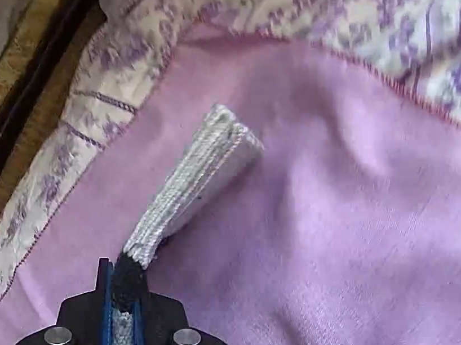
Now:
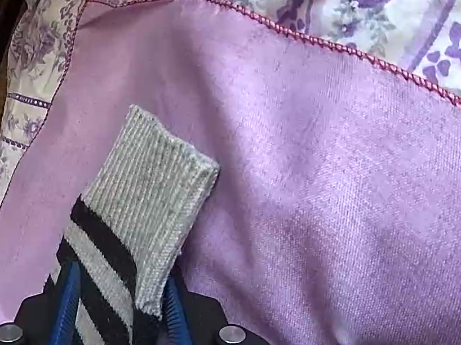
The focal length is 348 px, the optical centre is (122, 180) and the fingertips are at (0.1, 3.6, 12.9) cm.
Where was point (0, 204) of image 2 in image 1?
[63, 197]
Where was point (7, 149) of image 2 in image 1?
[79, 145]
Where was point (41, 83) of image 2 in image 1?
[129, 88]
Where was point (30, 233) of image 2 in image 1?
[100, 234]
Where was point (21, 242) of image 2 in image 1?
[87, 241]
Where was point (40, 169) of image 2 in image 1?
[123, 172]
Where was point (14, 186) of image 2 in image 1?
[87, 183]
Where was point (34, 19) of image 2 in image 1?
[125, 24]
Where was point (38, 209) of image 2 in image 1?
[114, 212]
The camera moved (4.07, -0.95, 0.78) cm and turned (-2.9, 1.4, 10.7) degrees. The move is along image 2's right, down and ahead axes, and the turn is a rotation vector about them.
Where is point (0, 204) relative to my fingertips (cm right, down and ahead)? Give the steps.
Same point in image 1: (63, 197)
Lens distortion: too large to triangulate
Estimated depth ≈ 24.2 cm
Right of the camera ≈ -8.9 cm
Down from the camera ≈ 1.7 cm
From the fingertips = (right, down, depth) - fingertips = (-8.9, 1.7, 24.2) - (0.1, 3.6, 12.9) = (-9.0, -1.9, 11.3) cm
Between the fingers? no
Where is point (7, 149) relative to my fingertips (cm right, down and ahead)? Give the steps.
Same point in image 1: (79, 145)
Lens distortion: too large to triangulate
Estimated depth ≈ 24.6 cm
Right of the camera ≈ -8.5 cm
Down from the camera ≈ -2.3 cm
From the fingertips = (right, down, depth) - fingertips = (-8.5, -2.3, 24.6) - (0.1, 3.6, 12.9) = (-8.6, -5.9, 11.7) cm
Between the fingers? no
